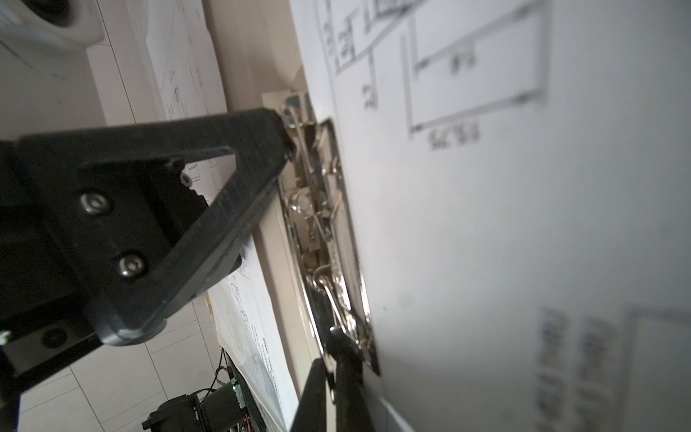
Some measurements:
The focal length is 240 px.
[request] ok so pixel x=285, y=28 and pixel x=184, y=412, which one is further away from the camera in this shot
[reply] pixel x=184, y=412
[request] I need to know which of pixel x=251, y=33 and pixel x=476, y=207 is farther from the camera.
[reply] pixel x=251, y=33
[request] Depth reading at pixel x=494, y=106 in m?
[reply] 0.035
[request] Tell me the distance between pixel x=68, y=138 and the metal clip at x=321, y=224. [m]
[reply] 0.083
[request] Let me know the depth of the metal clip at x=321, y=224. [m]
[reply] 0.078
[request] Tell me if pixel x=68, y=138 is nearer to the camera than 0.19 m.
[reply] Yes
